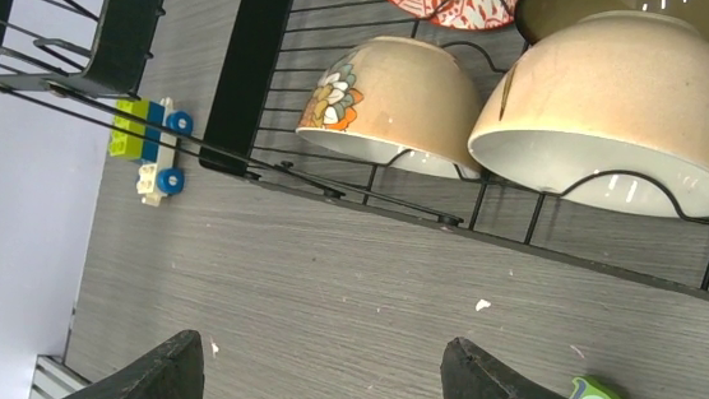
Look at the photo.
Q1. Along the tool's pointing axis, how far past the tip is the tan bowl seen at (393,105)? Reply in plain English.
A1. Counting only the direction the gripper points, the tan bowl seen at (393,105) is ahead of the jaw tips by 168mm.

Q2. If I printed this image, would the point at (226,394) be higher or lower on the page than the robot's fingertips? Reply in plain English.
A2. The point at (226,394) is lower in the image.

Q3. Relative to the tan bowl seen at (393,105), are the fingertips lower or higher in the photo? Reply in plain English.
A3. In the photo, the fingertips appear lower than the tan bowl seen at (393,105).

